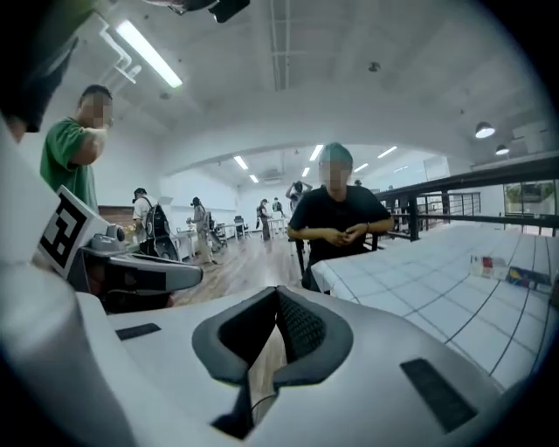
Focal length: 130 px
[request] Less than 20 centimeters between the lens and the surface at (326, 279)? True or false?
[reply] False.
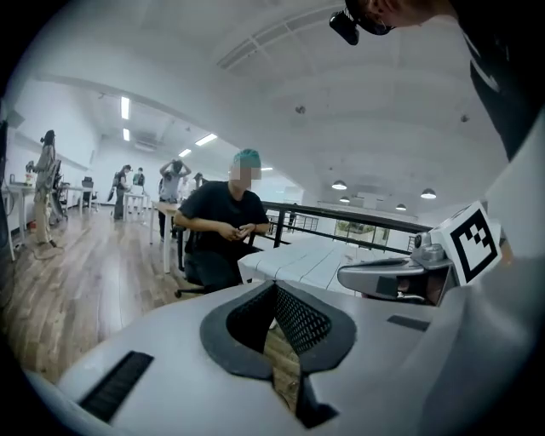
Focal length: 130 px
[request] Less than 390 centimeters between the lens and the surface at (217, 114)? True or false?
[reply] True.
